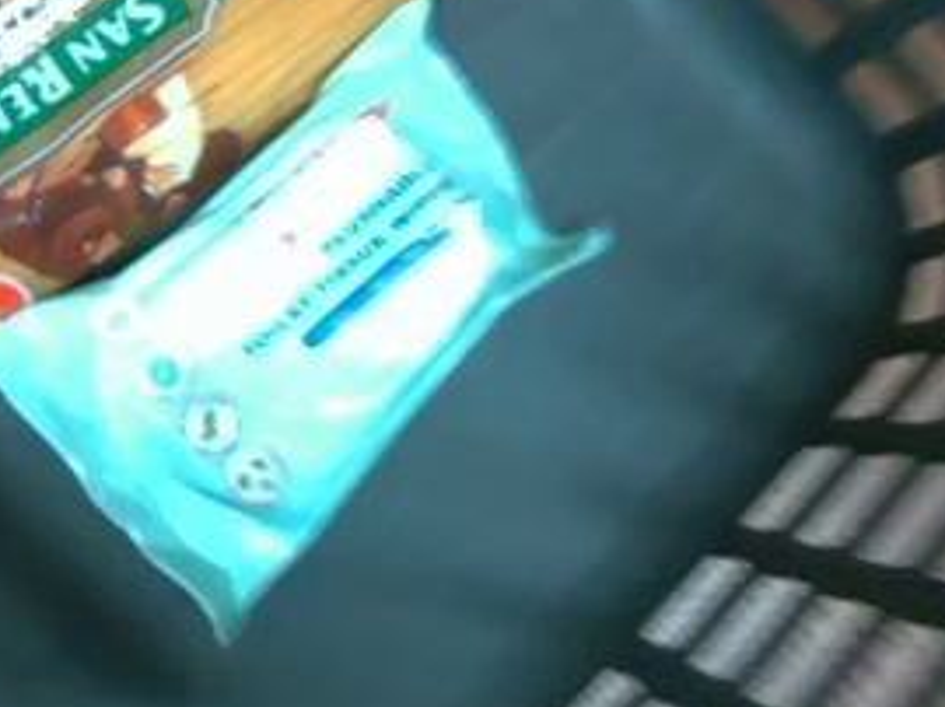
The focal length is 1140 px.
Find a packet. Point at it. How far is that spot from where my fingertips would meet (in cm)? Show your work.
Where the fingertips would meet: pixel (403, 702), depth ≈ 9.5 cm
Packet: pixel (218, 379), depth ≈ 25.6 cm
Forward = object depth - fingertip depth = 25.6 - 9.5 = 16.1 cm
Right of the fingertips ≈ -4.3 cm
Down from the fingertips ≈ -1.6 cm
Total distance = sqrt(forward^2 + right^2 + down^2) = sqrt(16.1^2 + (-4.3)^2 + (-1.6)^2) = 16.7 cm
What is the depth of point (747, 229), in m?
0.295
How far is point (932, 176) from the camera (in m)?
0.279
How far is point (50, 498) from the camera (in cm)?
26.6
